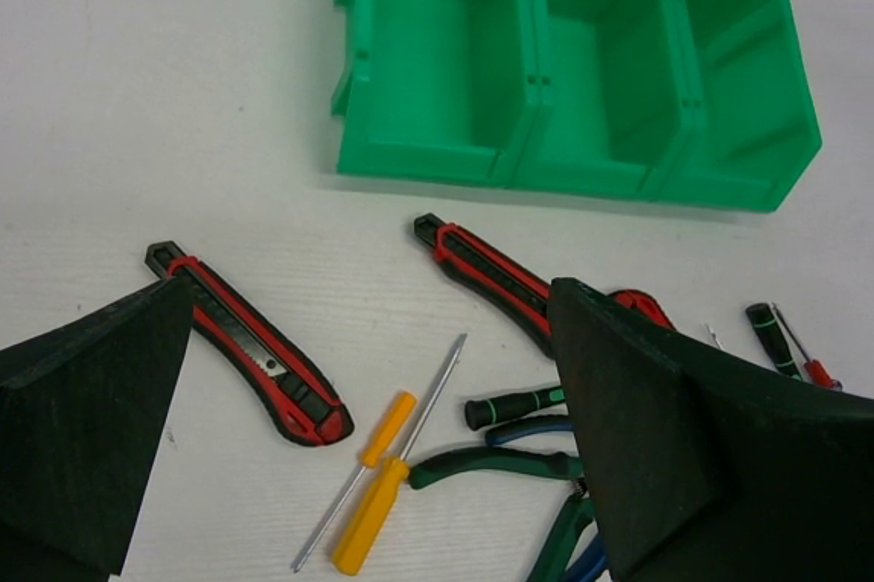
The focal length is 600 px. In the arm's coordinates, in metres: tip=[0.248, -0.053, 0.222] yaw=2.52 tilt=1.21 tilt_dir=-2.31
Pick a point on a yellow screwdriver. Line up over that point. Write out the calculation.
Yellow screwdriver: pixel (350, 552)
Where the gripper would land: (273, 359)
Gap right in the picture ≈ 0.049 m
Gap up in the picture ≈ -0.105 m
Picture right, in the arm's axes = (cos(yaw), sin(yaw)) = (cos(2.52), sin(2.52)) = (-0.813, 0.582)
Picture up, in the arm's axes = (-sin(yaw), cos(yaw)) = (-0.582, -0.813)
Move = gap right × picture right + gap up × picture up = 0.049 × (-0.813, 0.582) + (-0.105) × (-0.582, -0.813) = (0.021, 0.114) m
Target = tip + move = (0.248, -0.053) + (0.021, 0.114) = (0.269, 0.061) m
Length of the move = √(0.021² + 0.114²) = 0.116 m
Lined up to begin with (within 0.02 m)? 0.116 ≥ 0.02, so no
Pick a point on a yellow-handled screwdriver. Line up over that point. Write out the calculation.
Yellow-handled screwdriver: pixel (405, 402)
Where the gripper would land: (273, 359)
Gap right in the picture ≈ 0.084 m
Gap up in the picture ≈ -0.025 m
Picture right, in the arm's axes = (cos(yaw), sin(yaw)) = (cos(2.52), sin(2.52)) = (-0.813, 0.582)
Picture up, in the arm's axes = (-sin(yaw), cos(yaw)) = (-0.582, -0.813)
Move = gap right × picture right + gap up × picture up = 0.084 × (-0.813, 0.582) + (-0.025) × (-0.582, -0.813) = (-0.054, 0.069) m
Target = tip + move = (0.248, -0.053) + (-0.054, 0.069) = (0.194, 0.016) m
Length of the move = √((-0.054)² + 0.069²) = 0.088 m
Lined up to begin with (within 0.02 m)? 0.088 ≥ 0.02, so no
